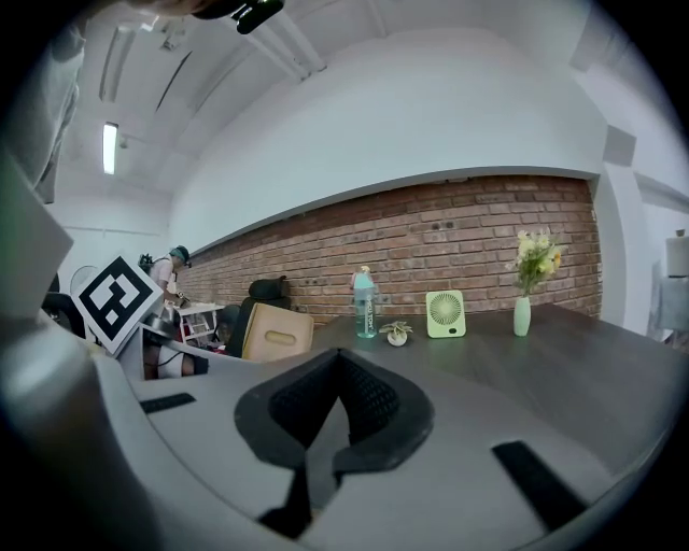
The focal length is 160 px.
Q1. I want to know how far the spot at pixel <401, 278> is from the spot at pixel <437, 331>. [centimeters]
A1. 36.1 cm.

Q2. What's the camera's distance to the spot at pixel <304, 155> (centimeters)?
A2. 88.9 cm.

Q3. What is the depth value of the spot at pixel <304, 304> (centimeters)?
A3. 106.5 cm.

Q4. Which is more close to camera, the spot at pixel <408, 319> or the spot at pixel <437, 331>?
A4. The spot at pixel <437, 331>.

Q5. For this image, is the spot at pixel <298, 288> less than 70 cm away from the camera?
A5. No.

